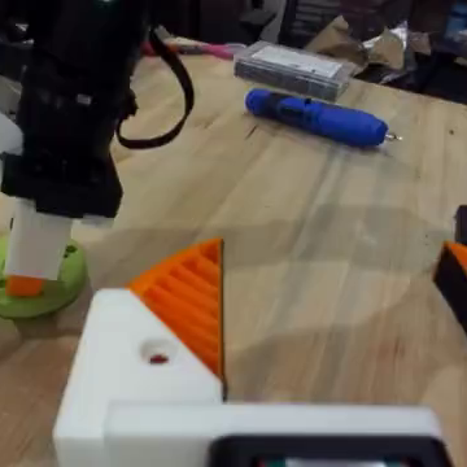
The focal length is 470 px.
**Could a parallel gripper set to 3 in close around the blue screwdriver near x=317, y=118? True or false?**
True.

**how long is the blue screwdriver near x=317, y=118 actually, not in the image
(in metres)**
0.209

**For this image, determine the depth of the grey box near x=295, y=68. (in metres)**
0.798

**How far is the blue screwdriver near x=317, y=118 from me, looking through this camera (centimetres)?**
65.9

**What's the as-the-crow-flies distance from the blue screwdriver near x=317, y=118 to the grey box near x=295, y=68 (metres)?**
0.184

